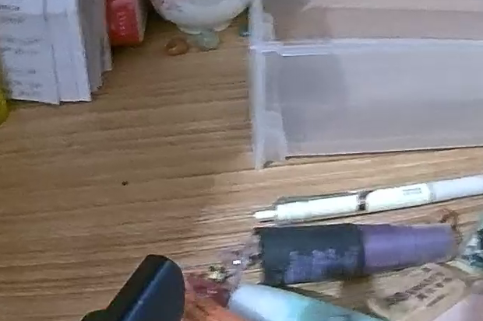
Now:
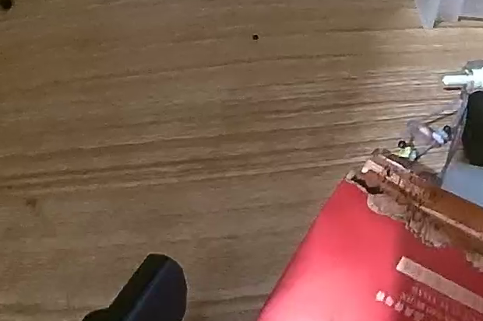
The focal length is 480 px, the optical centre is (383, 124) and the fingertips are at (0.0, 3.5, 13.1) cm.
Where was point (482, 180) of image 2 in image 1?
[261, 296]
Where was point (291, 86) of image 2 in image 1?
[139, 224]
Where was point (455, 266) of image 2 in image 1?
out of view
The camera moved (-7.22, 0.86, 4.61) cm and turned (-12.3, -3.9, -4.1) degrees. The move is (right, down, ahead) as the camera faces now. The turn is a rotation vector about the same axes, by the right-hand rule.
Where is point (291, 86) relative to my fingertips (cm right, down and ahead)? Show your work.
Same point in image 1: (139, 224)
Lens distortion: too large to triangulate
Depth by eye ~ 18.2 cm
Right of the camera = (x - centre x) * depth / focal length = (291 - 383) * 18.2 / 480 = -3.5 cm
Down from the camera = (y - centre y) * depth / focal length = (86 - 124) * 18.2 / 480 = -1.4 cm
Offset = (right, down, depth) - fingertips = (-3.5, -1.4, 18.2) - (0.0, 3.5, 13.1) = (-3.5, -4.9, 5.1) cm
Is that point where the fingertips would close? no
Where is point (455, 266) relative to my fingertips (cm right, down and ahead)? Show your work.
Same point in image 1: out of view, so can't triangulate
Depth by eye ~ 11.4 cm
Right of the camera ~ 1.8 cm
Down from the camera ~ 3.5 cm
Offset = (right, down, depth) - fingertips = (1.8, 3.5, 11.4) - (0.0, 3.5, 13.1) = (1.8, 0.0, -1.7) cm
Is that point where the fingertips would close? yes
